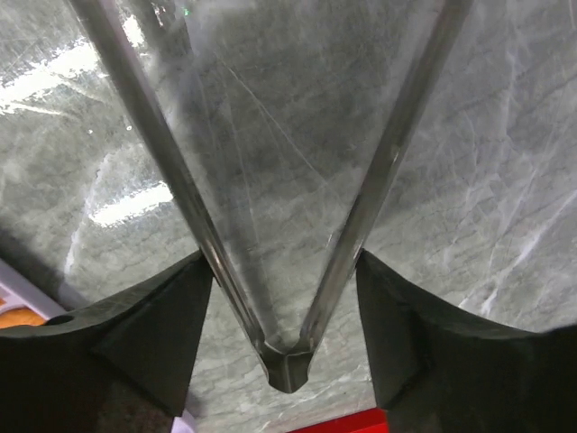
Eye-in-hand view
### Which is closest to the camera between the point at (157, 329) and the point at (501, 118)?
point at (157, 329)

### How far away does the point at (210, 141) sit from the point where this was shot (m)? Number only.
0.128

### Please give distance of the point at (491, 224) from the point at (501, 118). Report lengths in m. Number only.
0.053

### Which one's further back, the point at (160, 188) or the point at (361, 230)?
point at (361, 230)

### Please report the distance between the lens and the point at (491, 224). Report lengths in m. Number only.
0.163

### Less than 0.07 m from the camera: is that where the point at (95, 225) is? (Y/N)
N.

